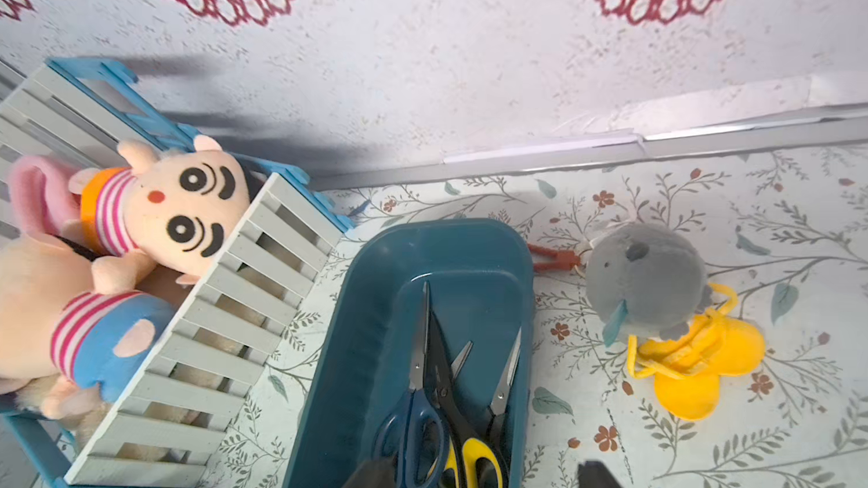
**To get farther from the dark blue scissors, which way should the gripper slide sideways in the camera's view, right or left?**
right

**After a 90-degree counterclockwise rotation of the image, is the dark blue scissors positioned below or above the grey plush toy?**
below

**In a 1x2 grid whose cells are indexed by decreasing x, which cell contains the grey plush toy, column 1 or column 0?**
column 0

